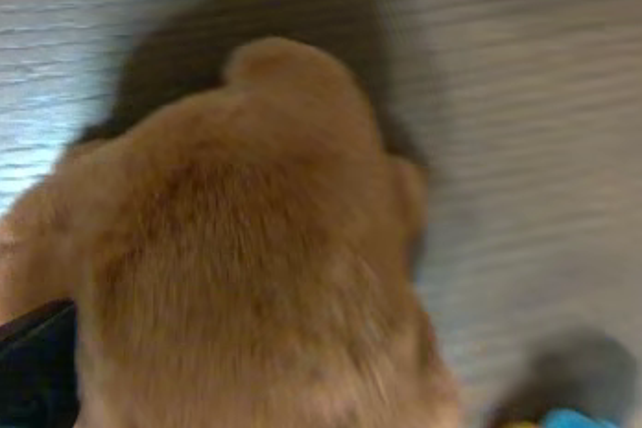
Euclidean distance, fingertips → the brown plush (cm)? Number only. Answer: 3
